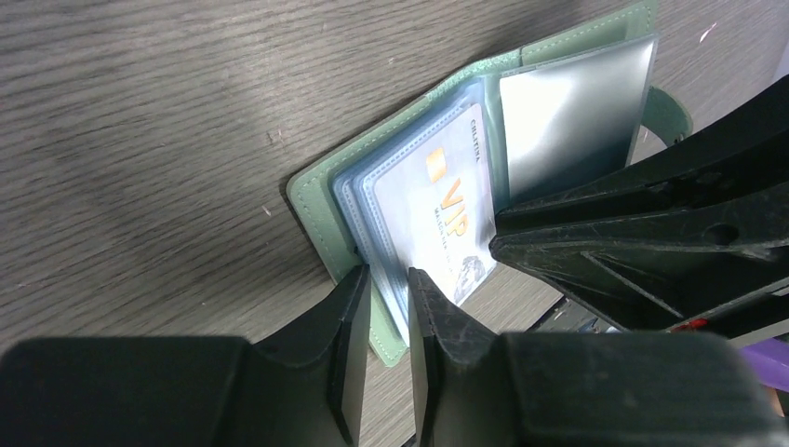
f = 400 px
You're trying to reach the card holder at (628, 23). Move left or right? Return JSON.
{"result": "right"}
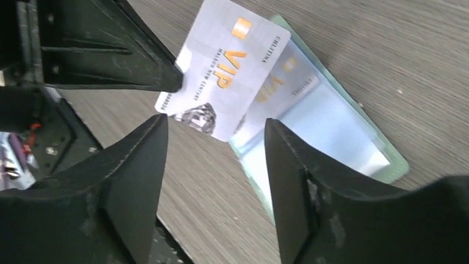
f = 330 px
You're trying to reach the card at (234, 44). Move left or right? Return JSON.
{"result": "right"}
